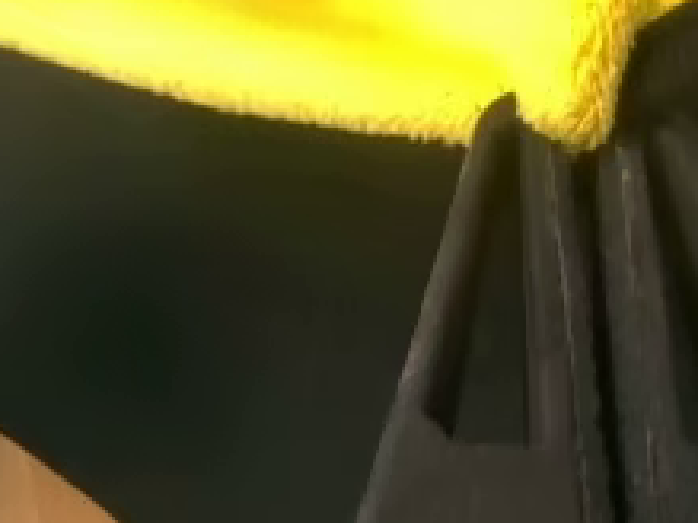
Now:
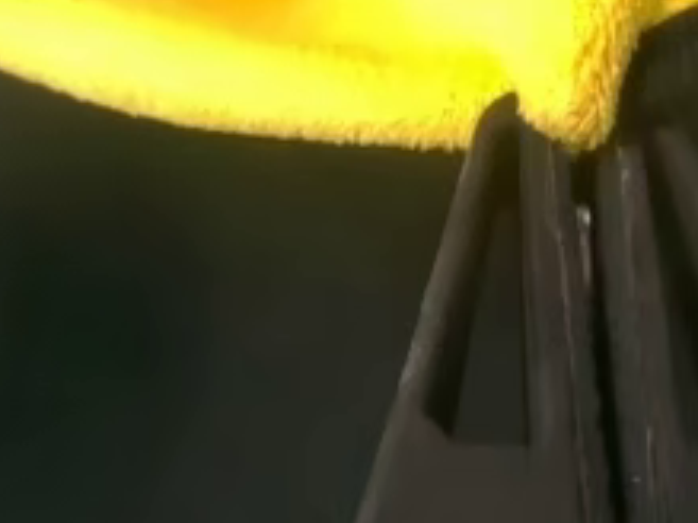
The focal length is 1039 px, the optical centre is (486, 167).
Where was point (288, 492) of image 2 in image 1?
[384, 405]
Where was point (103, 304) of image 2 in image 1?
[217, 235]
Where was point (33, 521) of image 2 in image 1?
[140, 433]
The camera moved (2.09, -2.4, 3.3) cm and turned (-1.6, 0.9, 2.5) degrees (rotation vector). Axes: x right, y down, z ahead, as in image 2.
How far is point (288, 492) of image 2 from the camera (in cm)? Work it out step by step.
Match in image 1: (384, 405)
Lens distortion: small
Without the rotation = (384, 405) rotated by (1.6, -0.9, -2.5) degrees = (378, 380)
Shift in y = 380 - 492 = -112 px
Pixels from centre = 380 - 167 = 213 px
Depth = (focal length × move down - pixels from centre × move ahead) / shift = (1039 × (-2.4) - 213 × 3.3) / (-112) = (-2493.6 - 702.9) / (-112) = -3196.5 / (-112) = 28.5 cm
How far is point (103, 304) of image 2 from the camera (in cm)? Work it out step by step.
Match in image 1: (217, 235)
Lens distortion: small
Without the rotation = (217, 235) rotated by (1.6, -0.9, -2.5) degrees = (203, 218)
Shift in x = 203 - 103 = 100 px
Pixels from centre = 203 - 486 = -283 px
Depth = (focal length × move right - pixels from centre × move ahead) / shift = (1039 × 2.09 - (-283) × 3.3) / 100 = (2171.51 - (-933.9)) / 100 = 3105.41 / 100 = 31.1 cm
